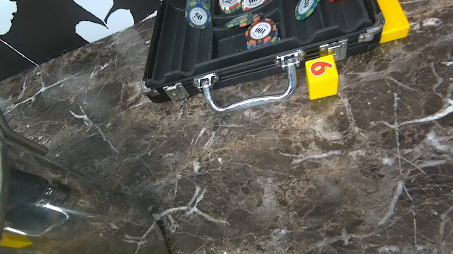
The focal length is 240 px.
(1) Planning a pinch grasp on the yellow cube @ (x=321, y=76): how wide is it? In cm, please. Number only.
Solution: 3.0
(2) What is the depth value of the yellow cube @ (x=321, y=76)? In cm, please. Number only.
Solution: 23.1
